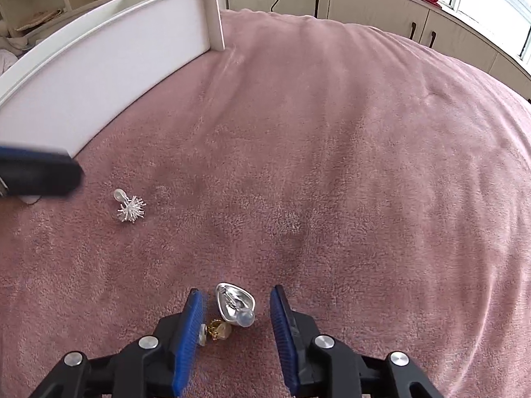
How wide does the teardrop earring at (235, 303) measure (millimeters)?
It measures about 20 millimeters.
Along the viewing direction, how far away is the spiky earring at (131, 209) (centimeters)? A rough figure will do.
The depth is 16 centimeters.
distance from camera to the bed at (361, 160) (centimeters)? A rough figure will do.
Maybe 16 centimeters.
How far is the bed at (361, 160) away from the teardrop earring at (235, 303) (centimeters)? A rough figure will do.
Estimated: 13 centimeters.
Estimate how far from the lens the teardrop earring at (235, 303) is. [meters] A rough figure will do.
The camera is 0.13 meters from the teardrop earring at (235, 303).
